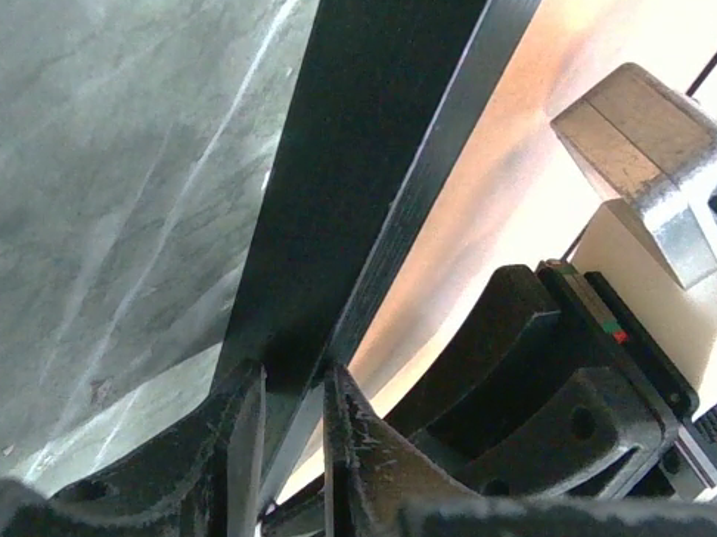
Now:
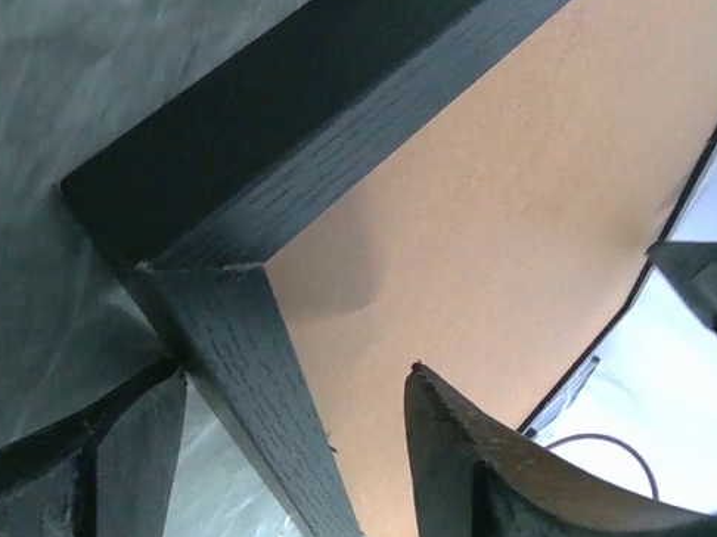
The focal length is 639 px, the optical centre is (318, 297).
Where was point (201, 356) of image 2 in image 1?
moved
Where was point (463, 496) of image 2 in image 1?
on the gripper
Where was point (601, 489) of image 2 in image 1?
on the gripper
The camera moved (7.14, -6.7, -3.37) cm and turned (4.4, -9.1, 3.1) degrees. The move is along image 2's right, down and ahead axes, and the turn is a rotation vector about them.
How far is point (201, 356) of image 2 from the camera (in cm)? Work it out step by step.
In image 1: it moved, so can't triangulate
Estimated depth ≈ 11.3 cm
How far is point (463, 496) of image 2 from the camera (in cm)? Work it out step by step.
In image 1: it moves with the camera, so can't triangulate
Estimated depth ≈ 8.8 cm
